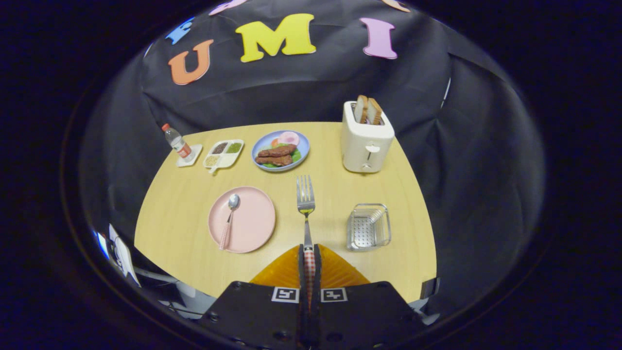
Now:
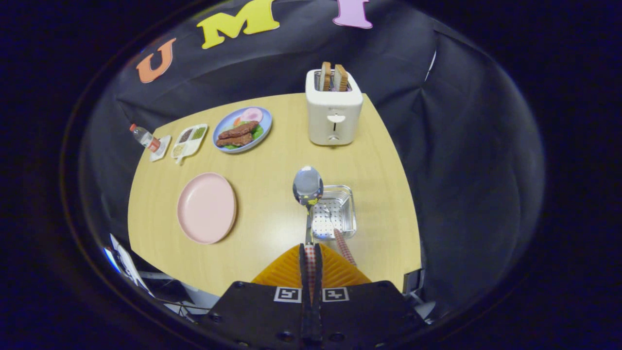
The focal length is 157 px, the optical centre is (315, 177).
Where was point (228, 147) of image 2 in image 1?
[267, 165]
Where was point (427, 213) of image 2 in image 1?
[438, 236]
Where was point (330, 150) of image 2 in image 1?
[361, 176]
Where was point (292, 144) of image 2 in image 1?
[328, 168]
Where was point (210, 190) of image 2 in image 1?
[249, 203]
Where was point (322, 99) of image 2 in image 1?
[361, 131]
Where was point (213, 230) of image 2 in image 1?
[248, 241]
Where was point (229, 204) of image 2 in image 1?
[270, 218]
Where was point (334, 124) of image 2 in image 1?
[369, 154]
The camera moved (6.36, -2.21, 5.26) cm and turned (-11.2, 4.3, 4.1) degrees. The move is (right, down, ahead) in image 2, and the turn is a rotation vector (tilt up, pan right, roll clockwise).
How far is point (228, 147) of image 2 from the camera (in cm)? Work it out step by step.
In image 1: (267, 165)
Lens distortion: too large to triangulate
Estimated depth ≈ 41.1 cm
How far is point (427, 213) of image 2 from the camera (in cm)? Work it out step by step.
In image 1: (438, 236)
Lens distortion: too large to triangulate
Estimated depth ≈ 71.3 cm
